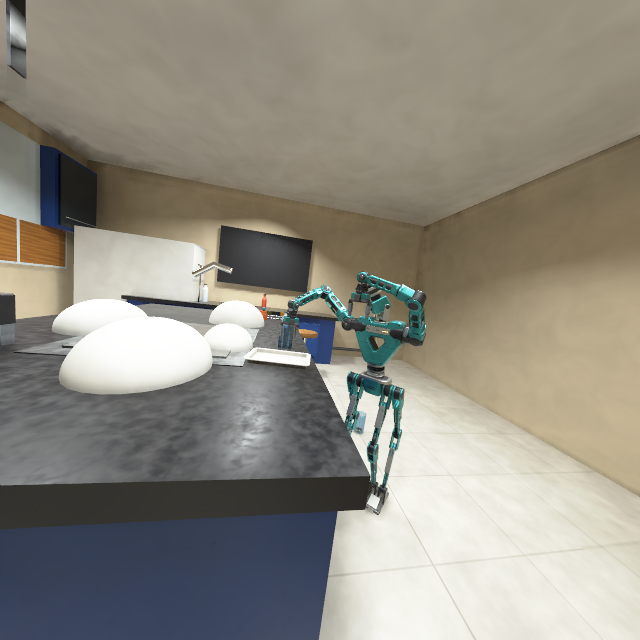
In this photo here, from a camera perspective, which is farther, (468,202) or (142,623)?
(468,202)

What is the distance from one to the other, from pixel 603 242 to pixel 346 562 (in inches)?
141.52

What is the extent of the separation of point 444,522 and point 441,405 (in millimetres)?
2063

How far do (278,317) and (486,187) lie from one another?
360.0cm

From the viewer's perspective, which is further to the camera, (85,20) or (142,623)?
(85,20)

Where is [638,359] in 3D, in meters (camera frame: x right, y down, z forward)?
(2.804, 0.348, 2.064)

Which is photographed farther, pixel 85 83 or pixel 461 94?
pixel 85 83

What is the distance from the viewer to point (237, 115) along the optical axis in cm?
260.4

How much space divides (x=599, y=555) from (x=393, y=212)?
4.986 meters

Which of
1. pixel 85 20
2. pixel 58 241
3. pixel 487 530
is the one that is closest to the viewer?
pixel 487 530

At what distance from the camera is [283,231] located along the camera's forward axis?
489.4 centimetres

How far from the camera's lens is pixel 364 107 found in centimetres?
228.0

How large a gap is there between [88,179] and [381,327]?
547.2cm

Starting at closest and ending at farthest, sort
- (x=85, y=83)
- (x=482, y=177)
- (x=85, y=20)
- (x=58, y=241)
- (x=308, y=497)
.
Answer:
(x=308, y=497) < (x=85, y=20) < (x=85, y=83) < (x=482, y=177) < (x=58, y=241)

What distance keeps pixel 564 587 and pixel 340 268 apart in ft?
15.728

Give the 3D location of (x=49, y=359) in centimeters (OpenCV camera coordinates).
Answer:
(-114.9, 16.8, 99.6)

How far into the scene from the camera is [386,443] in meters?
2.285

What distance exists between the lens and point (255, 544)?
0.589m

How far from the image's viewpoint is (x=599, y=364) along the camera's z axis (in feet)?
7.562

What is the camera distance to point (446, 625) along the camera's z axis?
1021 mm

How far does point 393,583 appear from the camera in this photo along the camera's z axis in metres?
1.150

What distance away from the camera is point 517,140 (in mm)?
2456

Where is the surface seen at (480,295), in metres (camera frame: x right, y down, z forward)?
(2.559, -0.391, 3.736)
